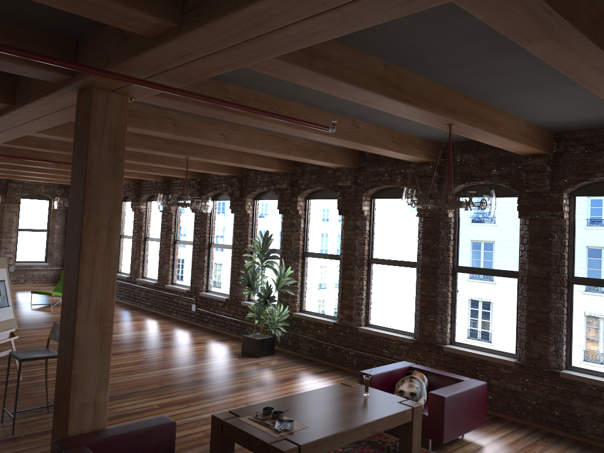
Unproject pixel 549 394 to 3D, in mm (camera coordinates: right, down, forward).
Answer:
(2797, 2176, 5905)

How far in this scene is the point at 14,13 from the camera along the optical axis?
3309mm

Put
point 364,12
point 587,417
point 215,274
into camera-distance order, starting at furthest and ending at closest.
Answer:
point 215,274 > point 587,417 > point 364,12

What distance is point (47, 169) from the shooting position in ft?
39.1

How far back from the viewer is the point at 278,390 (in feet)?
22.5

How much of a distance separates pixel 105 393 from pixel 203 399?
2685mm

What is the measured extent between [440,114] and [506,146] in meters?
1.63

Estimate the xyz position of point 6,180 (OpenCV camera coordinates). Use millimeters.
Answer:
(-8840, -663, 15647)

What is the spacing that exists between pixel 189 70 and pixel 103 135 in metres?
1.02

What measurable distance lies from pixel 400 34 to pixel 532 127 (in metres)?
2.97

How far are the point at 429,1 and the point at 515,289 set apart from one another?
5.14 meters

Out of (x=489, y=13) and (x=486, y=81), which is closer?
(x=489, y=13)

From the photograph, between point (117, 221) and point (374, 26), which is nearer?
point (374, 26)

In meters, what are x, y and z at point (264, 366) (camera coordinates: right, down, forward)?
(-0.58, 2.52, 8.03)

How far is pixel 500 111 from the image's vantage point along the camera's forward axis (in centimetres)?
511

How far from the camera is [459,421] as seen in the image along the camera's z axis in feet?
17.0

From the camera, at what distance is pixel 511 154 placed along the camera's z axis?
639 cm

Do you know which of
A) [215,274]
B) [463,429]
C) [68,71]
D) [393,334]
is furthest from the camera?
[215,274]

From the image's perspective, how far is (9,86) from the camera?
4766 mm

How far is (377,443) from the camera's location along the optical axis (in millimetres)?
5247

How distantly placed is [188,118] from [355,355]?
437 cm

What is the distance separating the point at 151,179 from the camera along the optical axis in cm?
1217
